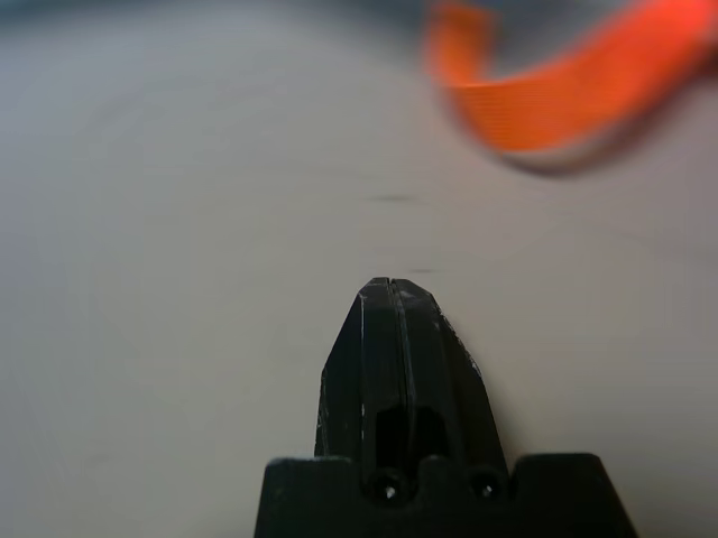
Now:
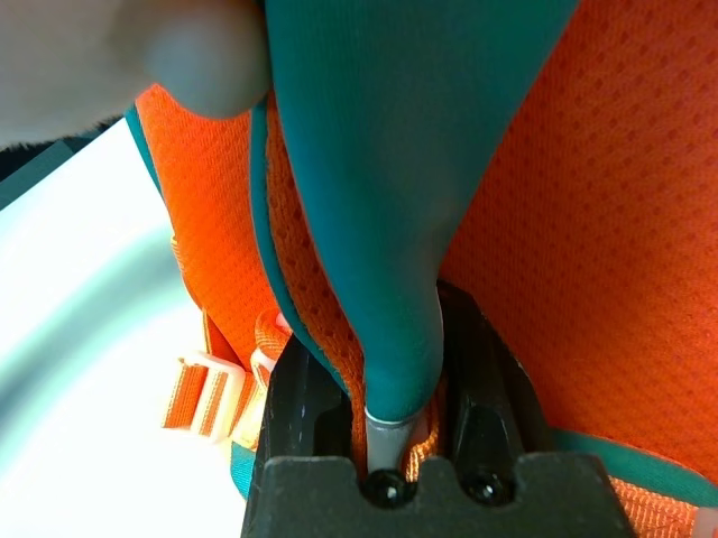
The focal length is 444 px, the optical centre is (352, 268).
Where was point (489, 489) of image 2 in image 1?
on the gripper
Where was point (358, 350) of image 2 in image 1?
moved
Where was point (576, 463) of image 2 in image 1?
on the gripper
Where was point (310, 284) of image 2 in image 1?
moved
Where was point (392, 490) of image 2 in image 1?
on the gripper
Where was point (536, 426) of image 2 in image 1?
on the gripper
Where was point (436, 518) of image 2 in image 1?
on the gripper
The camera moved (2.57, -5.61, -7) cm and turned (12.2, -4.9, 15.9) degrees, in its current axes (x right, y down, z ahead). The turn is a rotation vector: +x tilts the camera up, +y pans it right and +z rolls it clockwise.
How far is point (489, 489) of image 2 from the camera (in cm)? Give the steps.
Same point in image 1: it moves with the camera, so can't triangulate
Depth by eye: about 6.5 cm
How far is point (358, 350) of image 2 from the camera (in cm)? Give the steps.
Same point in image 1: it moved, so can't triangulate
Depth by eye: about 7.9 cm
